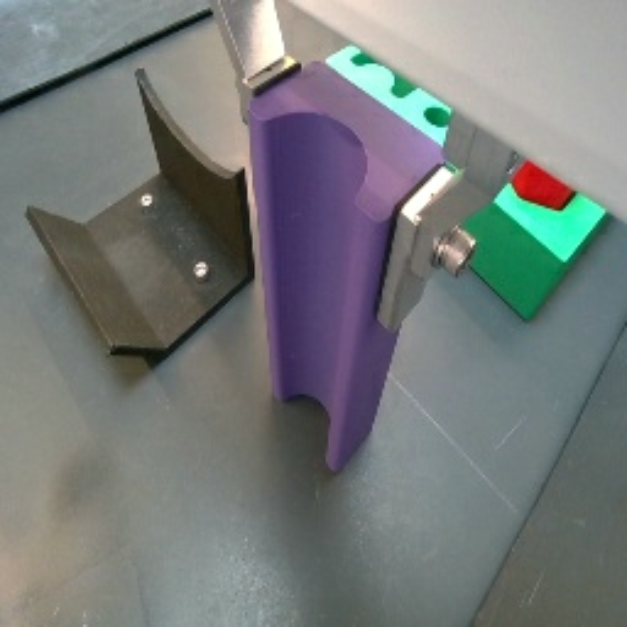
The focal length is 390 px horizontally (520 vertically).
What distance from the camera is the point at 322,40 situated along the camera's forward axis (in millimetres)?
455

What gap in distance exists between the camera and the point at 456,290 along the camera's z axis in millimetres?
289

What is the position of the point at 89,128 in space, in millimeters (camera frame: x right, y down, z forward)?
(-209, -136, 367)

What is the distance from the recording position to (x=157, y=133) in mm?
294

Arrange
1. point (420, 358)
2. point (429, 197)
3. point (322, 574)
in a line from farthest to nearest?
point (420, 358), point (322, 574), point (429, 197)

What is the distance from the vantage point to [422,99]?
0.32 metres

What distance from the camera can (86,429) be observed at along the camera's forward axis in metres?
0.23

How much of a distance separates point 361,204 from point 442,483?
0.518ft

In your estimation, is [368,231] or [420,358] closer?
[368,231]

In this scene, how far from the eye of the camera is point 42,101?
384mm

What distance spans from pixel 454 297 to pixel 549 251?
0.07 meters

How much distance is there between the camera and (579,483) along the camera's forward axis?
20.6 centimetres

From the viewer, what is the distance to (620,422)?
0.22 meters

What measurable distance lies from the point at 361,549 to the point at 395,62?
0.19 m

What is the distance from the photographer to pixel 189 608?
0.631ft

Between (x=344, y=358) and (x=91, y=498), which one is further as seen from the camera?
(x=91, y=498)

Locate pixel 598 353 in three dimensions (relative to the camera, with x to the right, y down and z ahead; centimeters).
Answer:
(20.6, 2.0, 26.8)

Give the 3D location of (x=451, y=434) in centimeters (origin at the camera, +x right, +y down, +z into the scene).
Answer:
(9.0, 5.5, 23.8)

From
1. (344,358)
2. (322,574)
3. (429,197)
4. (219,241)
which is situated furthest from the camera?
(219,241)

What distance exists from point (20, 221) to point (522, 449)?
392mm

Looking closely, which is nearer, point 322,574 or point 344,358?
point 344,358

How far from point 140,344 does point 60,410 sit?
0.200 feet

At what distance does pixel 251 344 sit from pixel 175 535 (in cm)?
10.0
